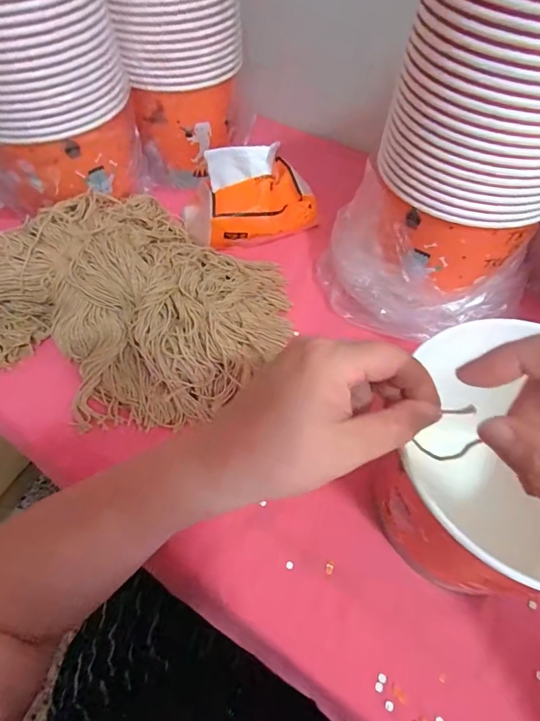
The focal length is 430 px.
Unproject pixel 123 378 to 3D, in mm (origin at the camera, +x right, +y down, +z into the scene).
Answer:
(-135, 17, 394)

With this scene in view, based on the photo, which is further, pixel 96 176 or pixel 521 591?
pixel 96 176

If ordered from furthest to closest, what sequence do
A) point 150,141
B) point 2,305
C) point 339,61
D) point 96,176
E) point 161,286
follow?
point 339,61 → point 150,141 → point 96,176 → point 2,305 → point 161,286

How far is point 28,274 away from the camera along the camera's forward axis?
1.279 ft

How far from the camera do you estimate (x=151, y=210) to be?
1.630 feet

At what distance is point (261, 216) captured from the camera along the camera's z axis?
0.482m

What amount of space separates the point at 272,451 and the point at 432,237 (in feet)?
0.904

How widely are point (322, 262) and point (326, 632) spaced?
1.163 ft

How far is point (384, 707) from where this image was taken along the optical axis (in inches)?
10.85

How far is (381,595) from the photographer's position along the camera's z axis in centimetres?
31.4

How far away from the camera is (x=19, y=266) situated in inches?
15.14

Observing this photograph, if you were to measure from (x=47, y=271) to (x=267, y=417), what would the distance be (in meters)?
0.302

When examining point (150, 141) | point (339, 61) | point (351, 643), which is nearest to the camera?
point (351, 643)

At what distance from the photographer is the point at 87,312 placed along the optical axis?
390 mm

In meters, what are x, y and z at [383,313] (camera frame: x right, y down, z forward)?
(0.113, -0.046, 0.423)

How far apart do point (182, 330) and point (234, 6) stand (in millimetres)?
361

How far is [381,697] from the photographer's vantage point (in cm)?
27.8

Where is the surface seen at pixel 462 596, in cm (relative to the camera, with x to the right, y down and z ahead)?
(14.1, 17.3, 31.2)

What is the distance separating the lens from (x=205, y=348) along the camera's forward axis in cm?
38.3

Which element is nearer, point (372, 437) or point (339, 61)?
point (372, 437)

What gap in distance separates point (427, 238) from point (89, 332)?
0.319 metres

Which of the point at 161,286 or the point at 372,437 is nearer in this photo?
the point at 372,437

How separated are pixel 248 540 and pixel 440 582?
146 mm
